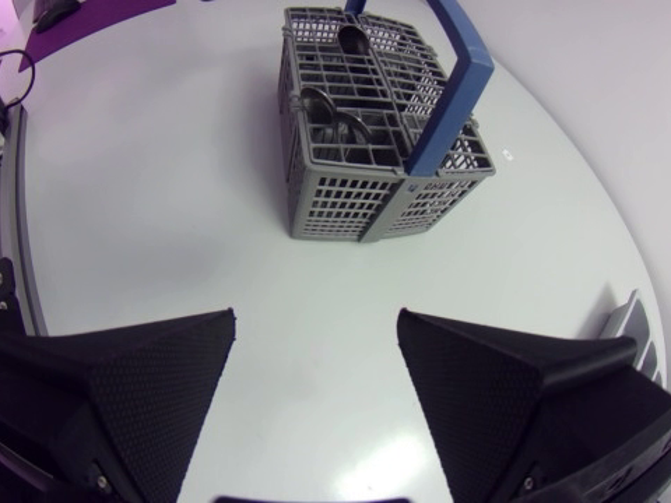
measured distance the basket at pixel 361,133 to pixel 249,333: 17.8 cm.
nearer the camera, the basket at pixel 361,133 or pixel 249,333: The basket at pixel 361,133.
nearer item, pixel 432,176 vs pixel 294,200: Pixel 432,176.
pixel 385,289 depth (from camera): 29.3 cm.
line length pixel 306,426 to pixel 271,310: 10.4 cm.
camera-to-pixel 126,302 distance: 23.3 cm.
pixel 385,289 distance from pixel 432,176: 12.5 cm.
